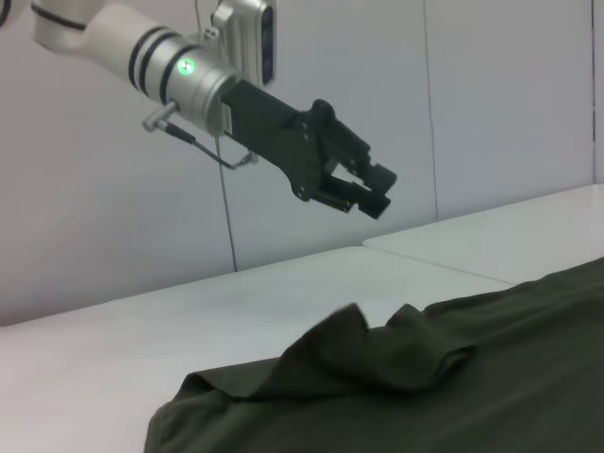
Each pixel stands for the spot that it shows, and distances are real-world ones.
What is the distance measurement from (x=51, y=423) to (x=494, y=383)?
0.331 meters

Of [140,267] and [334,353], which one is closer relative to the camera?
[334,353]

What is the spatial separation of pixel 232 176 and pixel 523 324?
1.491 ft

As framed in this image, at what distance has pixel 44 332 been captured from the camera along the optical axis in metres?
0.648

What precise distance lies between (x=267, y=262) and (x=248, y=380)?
41.4 cm

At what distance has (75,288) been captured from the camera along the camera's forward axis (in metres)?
0.735

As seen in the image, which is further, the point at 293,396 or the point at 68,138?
the point at 68,138

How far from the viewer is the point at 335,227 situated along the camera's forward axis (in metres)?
0.906

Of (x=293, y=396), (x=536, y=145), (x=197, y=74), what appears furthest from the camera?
(x=536, y=145)

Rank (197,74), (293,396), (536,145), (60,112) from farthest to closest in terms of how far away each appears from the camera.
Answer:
(536,145) > (60,112) > (197,74) > (293,396)

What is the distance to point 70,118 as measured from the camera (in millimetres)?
708

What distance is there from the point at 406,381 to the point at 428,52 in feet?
2.163

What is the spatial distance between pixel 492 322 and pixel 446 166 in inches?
20.48

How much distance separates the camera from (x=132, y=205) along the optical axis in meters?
0.755

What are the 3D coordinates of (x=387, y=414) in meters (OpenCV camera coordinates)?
(0.054, 0.127, 0.389)

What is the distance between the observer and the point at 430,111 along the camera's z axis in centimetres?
95.9

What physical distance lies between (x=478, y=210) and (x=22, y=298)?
0.753 metres

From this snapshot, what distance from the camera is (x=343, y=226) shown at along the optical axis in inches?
35.97

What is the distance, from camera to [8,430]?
43.2cm

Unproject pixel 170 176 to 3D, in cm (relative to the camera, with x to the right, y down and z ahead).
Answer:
(-18.5, -6.9, 77.3)

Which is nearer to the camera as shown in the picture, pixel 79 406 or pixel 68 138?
pixel 79 406

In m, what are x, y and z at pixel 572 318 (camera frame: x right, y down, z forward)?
(0.240, 0.082, 0.523)

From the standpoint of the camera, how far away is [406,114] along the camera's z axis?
3.078 feet
